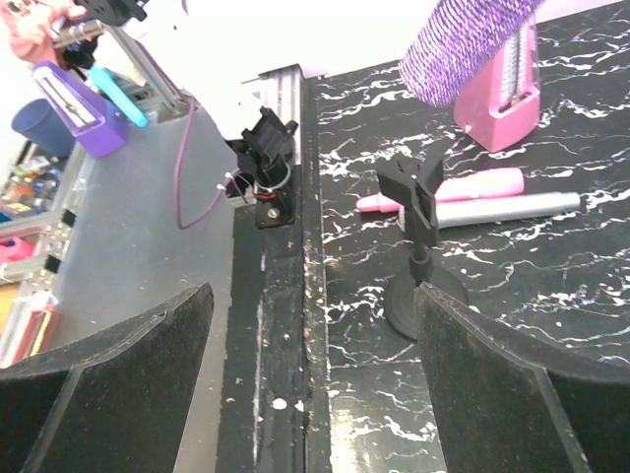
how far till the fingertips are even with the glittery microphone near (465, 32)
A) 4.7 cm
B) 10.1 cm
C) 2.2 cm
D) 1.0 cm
B)
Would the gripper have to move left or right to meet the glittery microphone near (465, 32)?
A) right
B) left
A)
